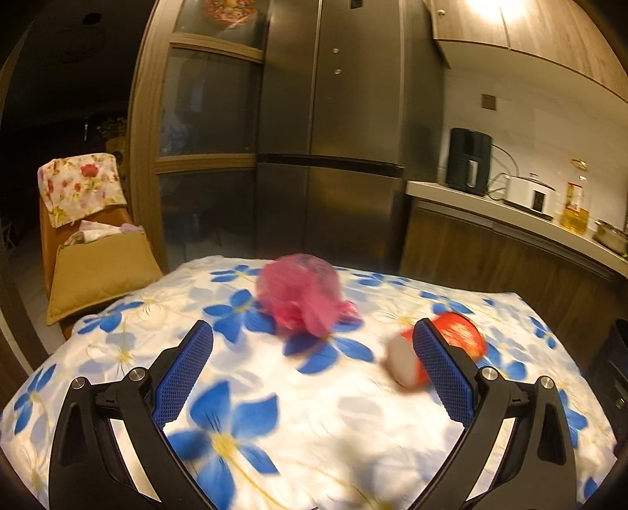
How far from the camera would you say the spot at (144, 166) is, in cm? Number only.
74.7
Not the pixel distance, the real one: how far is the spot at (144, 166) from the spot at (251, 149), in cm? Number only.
56.5
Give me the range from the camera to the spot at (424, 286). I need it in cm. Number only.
43.2
